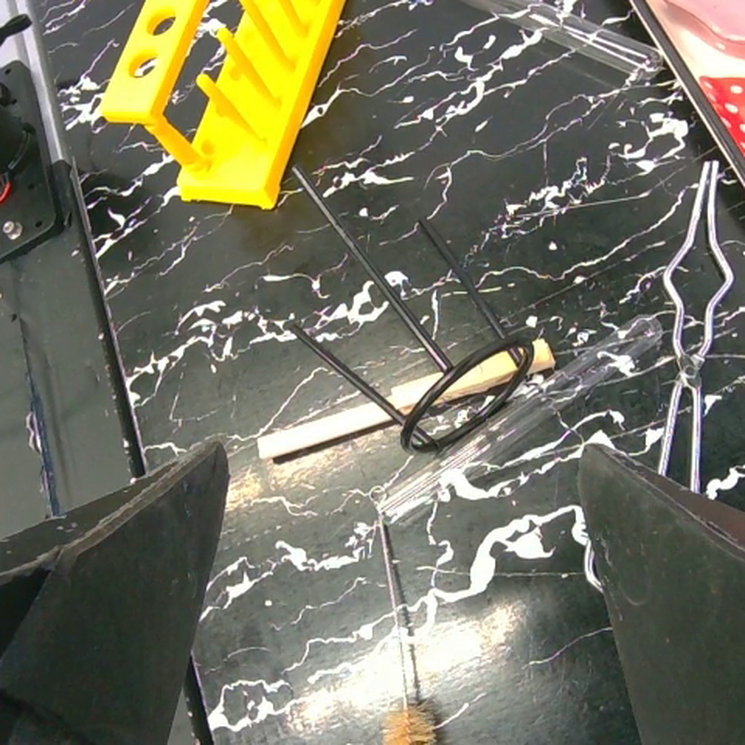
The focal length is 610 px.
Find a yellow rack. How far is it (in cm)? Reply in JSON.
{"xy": [235, 162], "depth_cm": 42.4}
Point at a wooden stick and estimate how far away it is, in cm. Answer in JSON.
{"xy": [348, 418], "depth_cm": 35.0}
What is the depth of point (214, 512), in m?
0.139
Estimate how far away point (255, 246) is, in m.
0.416
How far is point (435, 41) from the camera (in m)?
0.427
